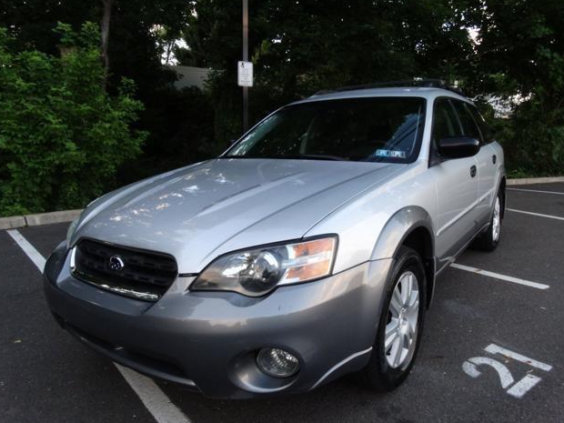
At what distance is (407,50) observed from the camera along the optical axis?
11.4m

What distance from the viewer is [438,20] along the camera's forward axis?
1072 centimetres

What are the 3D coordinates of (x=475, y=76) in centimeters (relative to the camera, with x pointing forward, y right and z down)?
(1366, 576, -401)

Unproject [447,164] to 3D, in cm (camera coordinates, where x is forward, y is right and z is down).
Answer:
(314, 113, -32)

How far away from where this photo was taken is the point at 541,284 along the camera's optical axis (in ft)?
13.0

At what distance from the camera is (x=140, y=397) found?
2.35m

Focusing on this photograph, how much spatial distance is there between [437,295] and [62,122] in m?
5.67

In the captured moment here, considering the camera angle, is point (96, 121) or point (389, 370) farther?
point (96, 121)

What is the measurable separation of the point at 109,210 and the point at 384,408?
173 centimetres

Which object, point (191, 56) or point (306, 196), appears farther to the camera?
point (191, 56)

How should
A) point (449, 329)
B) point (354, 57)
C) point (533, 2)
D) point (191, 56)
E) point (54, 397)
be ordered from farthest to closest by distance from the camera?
1. point (191, 56)
2. point (533, 2)
3. point (354, 57)
4. point (449, 329)
5. point (54, 397)

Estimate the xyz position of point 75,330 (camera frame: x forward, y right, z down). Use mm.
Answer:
(2187, -979, 566)

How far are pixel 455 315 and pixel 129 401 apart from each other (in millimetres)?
2275

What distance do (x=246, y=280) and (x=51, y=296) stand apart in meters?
1.09

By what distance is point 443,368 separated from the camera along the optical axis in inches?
103

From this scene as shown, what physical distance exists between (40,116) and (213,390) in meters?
5.93

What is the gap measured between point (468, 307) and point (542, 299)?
0.66 m

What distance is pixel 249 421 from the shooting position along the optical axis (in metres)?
2.15

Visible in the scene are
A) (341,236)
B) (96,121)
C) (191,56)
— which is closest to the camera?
(341,236)

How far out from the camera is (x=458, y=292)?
3774 mm

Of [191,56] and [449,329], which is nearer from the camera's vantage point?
[449,329]

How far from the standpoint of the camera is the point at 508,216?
22.9ft

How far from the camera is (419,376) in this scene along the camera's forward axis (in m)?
2.54
